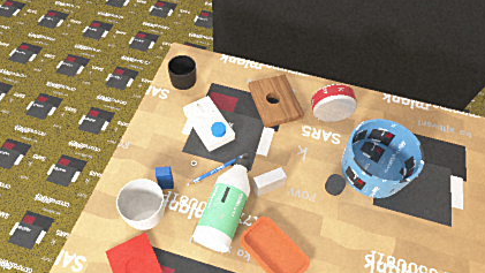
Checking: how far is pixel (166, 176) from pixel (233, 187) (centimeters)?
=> about 11.6 centimeters
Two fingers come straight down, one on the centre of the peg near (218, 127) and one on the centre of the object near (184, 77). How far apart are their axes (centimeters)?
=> about 16.4 centimeters
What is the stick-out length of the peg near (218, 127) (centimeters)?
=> about 1.4 centimeters
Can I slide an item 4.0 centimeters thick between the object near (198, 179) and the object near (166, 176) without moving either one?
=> no
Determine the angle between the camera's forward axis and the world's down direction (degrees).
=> about 32°
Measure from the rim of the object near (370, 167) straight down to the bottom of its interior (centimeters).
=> about 6.5 centimeters
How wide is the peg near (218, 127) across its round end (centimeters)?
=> about 2.8 centimeters
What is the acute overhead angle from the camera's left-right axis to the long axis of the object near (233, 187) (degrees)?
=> about 71°
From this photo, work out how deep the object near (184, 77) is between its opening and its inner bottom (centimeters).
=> about 4.0 centimeters
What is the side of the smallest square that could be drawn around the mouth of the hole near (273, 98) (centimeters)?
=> about 3.0 centimeters
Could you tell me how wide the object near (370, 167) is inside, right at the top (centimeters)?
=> about 12.0 centimeters
